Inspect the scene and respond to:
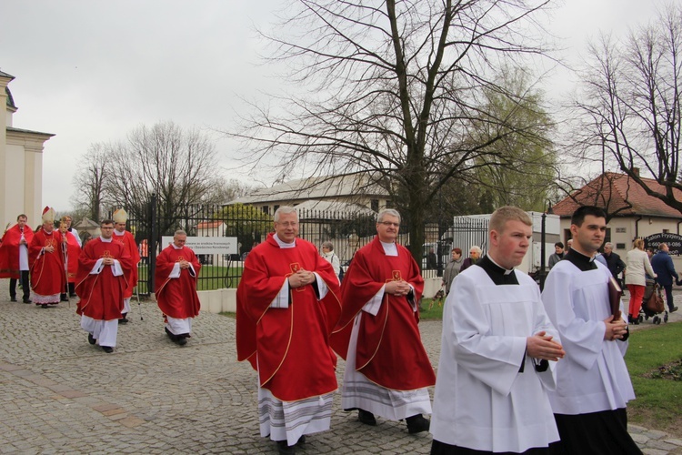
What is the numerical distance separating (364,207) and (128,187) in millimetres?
27655

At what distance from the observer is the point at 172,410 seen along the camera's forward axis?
6359 mm

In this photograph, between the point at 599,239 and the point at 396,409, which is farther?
the point at 396,409

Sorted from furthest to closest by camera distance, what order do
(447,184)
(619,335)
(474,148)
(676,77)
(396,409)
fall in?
1. (676,77)
2. (447,184)
3. (474,148)
4. (396,409)
5. (619,335)

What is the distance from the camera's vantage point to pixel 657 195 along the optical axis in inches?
1085

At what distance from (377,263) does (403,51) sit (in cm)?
985

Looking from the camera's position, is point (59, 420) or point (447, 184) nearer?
point (59, 420)

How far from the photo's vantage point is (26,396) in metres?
6.94

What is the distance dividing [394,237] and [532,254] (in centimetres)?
1915

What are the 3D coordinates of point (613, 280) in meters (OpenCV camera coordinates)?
(1.91, 0.37, 4.10)

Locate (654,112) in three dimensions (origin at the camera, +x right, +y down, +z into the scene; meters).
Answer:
(14.34, -5.26, 26.80)

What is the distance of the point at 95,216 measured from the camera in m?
46.1

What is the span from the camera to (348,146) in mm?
14312

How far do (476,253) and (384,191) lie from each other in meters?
4.50

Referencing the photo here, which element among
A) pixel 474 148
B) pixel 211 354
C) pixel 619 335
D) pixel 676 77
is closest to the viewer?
pixel 619 335

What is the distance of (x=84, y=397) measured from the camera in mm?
6930

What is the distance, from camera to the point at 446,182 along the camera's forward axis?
15.2m

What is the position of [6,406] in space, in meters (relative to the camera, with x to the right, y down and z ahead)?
(-3.71, 1.98, 6.49)

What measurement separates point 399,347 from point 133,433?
269 cm

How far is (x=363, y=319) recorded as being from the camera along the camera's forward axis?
599cm

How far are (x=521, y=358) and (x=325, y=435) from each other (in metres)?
3.08

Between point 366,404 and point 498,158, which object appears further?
point 498,158

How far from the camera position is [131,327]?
11820 mm
